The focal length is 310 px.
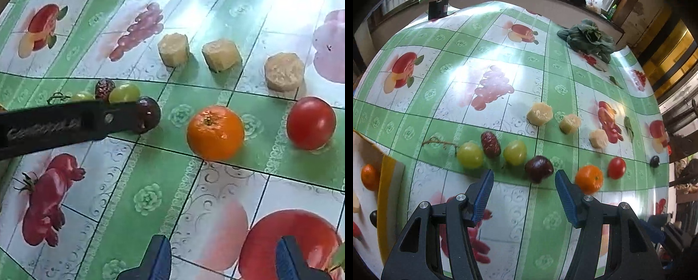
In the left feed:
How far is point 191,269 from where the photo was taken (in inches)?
6.90

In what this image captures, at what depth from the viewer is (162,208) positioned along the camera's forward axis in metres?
0.20

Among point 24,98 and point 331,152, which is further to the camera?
point 24,98

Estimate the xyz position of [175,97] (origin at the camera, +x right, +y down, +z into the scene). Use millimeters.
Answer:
(2, -35, 251)

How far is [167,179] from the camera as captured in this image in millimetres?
215

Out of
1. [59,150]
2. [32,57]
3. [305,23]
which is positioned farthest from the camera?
[32,57]

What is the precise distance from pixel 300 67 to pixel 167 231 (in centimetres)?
14.6

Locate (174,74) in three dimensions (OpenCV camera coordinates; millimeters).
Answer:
(0, -56, 264)

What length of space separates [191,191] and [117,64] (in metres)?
0.17

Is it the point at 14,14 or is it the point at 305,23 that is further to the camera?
the point at 14,14

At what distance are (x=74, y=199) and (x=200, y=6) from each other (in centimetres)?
22.7

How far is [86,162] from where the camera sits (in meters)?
0.26

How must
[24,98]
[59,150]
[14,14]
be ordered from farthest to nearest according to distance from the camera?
[14,14] > [24,98] > [59,150]

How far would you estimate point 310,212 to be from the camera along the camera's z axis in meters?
0.16

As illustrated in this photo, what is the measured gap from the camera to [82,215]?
232 millimetres

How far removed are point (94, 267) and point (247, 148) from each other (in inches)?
5.37

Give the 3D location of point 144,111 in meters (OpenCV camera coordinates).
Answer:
(-0.021, -0.021, 0.227)

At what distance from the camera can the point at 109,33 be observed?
352 millimetres

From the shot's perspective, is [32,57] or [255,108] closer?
[255,108]

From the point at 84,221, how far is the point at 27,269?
0.07 m

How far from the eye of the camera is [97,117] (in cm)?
14.2

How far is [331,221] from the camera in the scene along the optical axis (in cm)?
15.4

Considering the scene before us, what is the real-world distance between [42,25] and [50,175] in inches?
10.20
